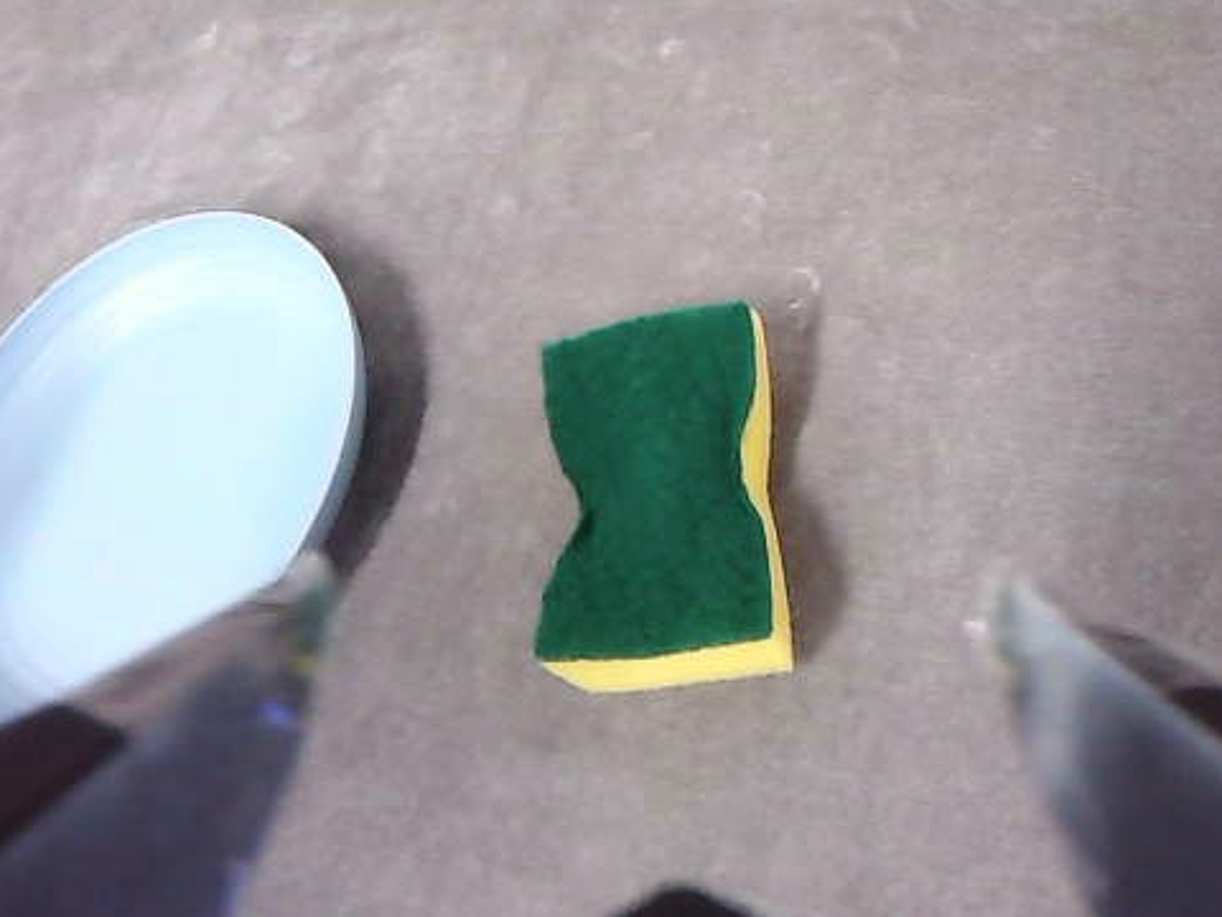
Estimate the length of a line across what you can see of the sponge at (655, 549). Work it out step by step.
Actual size ~ 10.4 cm
Endpoints: (635, 319), (667, 687)
Size in the image = sqrt((667 - 635)**2 + (687 - 319)**2) = 369 px
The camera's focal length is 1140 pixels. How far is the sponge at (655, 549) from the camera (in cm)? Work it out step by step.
Depth = focal length * actual size / size in the image = 1140 * 10.4 / 369 = 32.1 cm
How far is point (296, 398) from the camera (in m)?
0.418
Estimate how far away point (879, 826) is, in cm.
28.6
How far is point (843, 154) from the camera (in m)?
0.378
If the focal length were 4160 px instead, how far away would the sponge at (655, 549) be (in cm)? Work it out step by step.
Depth = focal length * actual size / size in the image = 4160 * 10.4 / 369 = 117.2 cm
